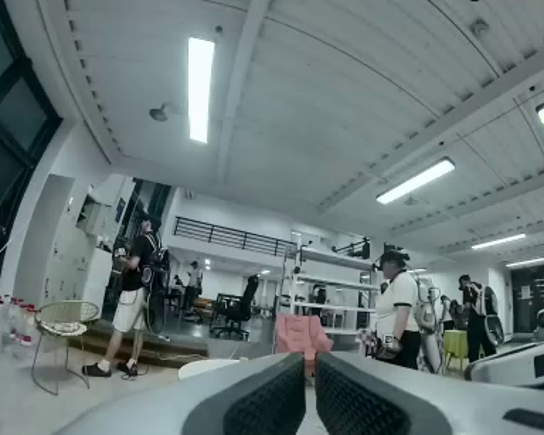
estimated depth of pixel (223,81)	200.2 cm
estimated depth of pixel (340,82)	179.1 cm
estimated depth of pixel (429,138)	185.5 cm
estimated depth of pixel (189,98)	184.3 cm
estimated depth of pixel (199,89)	174.8 cm
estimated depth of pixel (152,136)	293.7 cm
